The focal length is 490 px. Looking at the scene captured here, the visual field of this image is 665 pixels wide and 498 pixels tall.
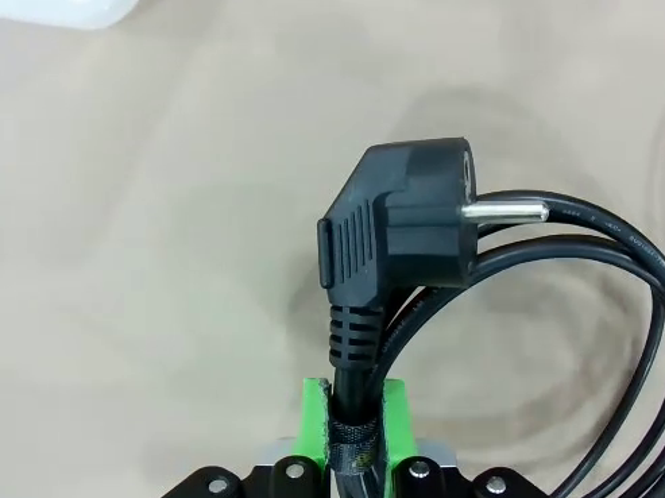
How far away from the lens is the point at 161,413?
19.6 cm

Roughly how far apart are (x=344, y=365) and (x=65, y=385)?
15.0 cm

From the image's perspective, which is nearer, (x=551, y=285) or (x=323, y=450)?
(x=323, y=450)

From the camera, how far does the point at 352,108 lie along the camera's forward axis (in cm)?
17.1

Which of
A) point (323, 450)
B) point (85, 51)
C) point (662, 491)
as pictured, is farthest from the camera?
point (85, 51)

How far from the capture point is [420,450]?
11.0cm

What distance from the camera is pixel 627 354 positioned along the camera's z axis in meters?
0.183

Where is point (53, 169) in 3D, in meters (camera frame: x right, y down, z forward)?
(-0.116, -0.035, 0.178)

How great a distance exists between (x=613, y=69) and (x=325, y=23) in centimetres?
11.4

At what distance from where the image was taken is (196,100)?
172 mm

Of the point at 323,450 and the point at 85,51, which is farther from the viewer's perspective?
the point at 85,51

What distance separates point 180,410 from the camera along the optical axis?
19.6 centimetres

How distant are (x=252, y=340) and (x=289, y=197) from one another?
0.190 feet

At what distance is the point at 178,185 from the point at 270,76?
53 mm

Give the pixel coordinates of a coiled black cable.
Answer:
[631, 240]

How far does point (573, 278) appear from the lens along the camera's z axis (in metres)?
0.178

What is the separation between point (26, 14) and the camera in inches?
6.51

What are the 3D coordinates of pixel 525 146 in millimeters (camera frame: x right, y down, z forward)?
(72, -39, 170)
